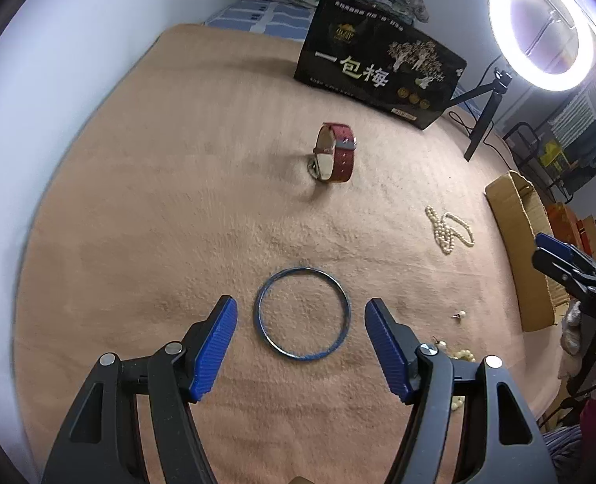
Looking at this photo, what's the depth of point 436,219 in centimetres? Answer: About 25.0 centimetres
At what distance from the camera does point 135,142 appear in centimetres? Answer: About 18.4 centimetres
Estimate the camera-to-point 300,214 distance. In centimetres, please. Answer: About 20.2 centimetres
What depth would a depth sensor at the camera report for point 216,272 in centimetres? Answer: About 16.5 centimetres
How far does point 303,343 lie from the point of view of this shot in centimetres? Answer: About 16.2 centimetres
